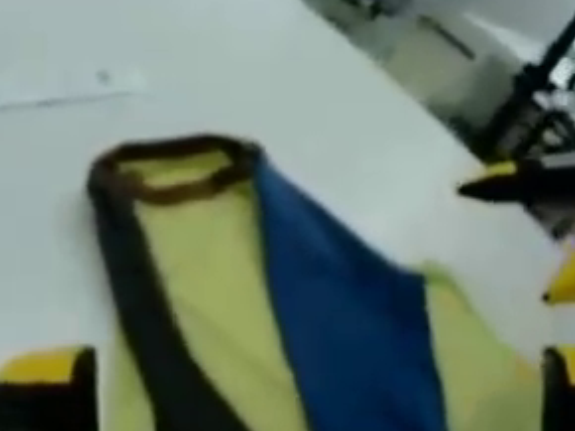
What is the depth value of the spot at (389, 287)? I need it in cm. Roughly 33.8cm.
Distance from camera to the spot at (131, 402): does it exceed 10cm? Yes.
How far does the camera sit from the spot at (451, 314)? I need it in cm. Looks like 35.9cm.
